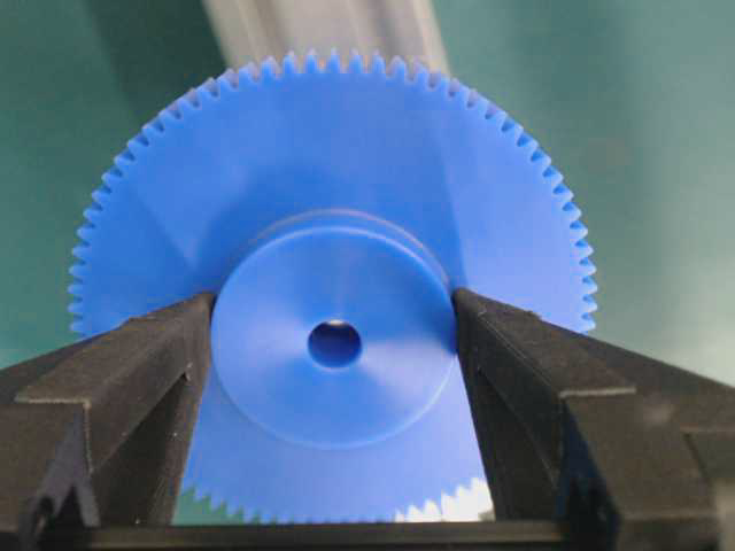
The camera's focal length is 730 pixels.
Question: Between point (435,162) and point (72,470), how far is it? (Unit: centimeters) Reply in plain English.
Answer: Point (72,470) and point (435,162) sit about 9.7 cm from each other.

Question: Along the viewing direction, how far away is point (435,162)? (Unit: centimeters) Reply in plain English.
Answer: In camera coordinates, point (435,162) has a depth of 15.7 cm.

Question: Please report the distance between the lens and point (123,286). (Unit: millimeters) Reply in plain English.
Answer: Seen from the camera, point (123,286) lies at a depth of 168 mm.

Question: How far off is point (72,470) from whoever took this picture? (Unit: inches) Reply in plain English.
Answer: The distance from the camera to point (72,470) is 3.7 in.

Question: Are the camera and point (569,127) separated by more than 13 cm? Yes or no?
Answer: yes

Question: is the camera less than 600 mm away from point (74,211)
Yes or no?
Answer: yes

